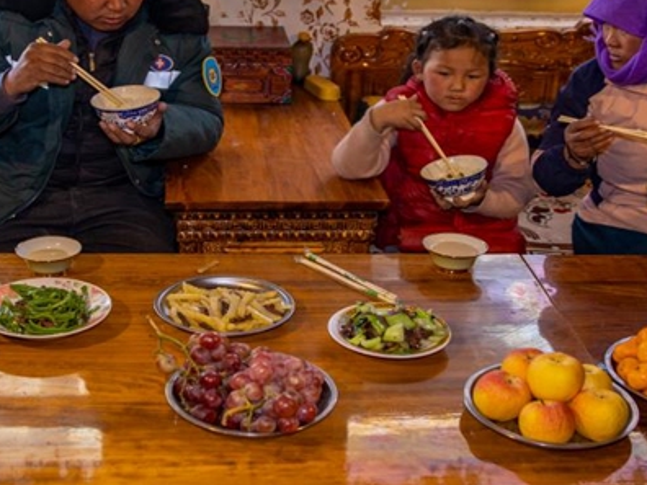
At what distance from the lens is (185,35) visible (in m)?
2.71

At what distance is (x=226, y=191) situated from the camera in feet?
8.50

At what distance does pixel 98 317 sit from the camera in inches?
71.3

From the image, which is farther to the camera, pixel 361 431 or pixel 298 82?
pixel 298 82

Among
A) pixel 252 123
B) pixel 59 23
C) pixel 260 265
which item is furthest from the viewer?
pixel 252 123

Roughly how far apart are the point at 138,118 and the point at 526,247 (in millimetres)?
1447

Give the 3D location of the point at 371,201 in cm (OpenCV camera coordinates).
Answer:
(12, -10, 258)

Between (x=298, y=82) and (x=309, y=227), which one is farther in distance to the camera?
(x=298, y=82)

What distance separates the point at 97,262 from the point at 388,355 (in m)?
0.67

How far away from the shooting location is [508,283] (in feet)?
6.84

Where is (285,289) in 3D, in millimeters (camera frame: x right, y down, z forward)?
(-75, 91, 1979)

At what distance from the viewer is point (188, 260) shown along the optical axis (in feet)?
6.88

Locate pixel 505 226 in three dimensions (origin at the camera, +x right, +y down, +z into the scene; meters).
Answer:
(0.48, -0.04, 2.76)

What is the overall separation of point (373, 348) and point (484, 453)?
31 centimetres

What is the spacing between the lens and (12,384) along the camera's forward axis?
162 centimetres

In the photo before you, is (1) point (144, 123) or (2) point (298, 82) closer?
(1) point (144, 123)

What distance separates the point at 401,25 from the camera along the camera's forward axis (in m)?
3.92

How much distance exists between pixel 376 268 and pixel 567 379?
63 centimetres

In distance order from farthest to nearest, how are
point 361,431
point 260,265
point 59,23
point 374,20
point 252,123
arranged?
point 374,20 > point 252,123 > point 59,23 > point 260,265 > point 361,431

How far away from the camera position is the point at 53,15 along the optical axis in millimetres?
2600

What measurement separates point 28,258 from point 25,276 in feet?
0.18

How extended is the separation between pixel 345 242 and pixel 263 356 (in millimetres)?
1077

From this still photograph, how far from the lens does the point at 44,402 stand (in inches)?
61.9
